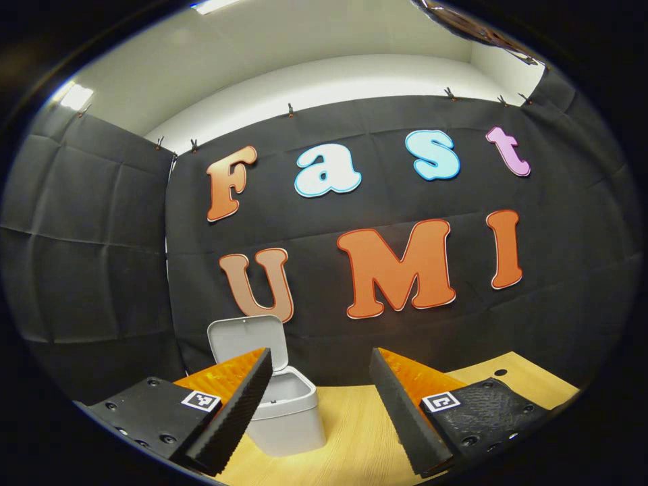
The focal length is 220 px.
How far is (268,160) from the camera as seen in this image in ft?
2.862

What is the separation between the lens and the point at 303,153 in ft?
2.726

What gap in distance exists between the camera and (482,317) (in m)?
0.617

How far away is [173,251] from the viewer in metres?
0.862

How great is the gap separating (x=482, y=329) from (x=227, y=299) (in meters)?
1.083

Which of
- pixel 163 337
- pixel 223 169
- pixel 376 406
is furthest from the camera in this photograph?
pixel 223 169

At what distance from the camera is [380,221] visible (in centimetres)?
71.0

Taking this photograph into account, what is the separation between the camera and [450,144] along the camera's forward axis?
0.668 metres

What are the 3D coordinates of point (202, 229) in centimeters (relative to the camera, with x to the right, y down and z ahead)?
(-56.4, -7.2, 89.5)

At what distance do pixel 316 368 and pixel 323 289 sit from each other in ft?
1.352

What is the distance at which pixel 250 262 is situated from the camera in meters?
0.810

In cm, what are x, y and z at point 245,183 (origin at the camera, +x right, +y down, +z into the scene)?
(-34.5, -29.8, 87.7)

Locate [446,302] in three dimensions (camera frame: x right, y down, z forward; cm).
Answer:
(43.0, 23.4, 64.3)

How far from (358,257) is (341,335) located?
1.104ft

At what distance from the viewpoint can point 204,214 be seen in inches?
35.63

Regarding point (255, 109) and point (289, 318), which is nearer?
point (289, 318)

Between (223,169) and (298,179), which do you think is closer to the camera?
(298,179)

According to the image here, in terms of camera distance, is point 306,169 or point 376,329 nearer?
point 376,329

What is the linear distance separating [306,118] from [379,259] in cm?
79.0

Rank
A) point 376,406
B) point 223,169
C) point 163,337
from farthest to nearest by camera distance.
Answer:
1. point 223,169
2. point 163,337
3. point 376,406

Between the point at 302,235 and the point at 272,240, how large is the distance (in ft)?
0.405

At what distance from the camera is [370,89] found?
0.831 meters

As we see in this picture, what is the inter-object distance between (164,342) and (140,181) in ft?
2.918
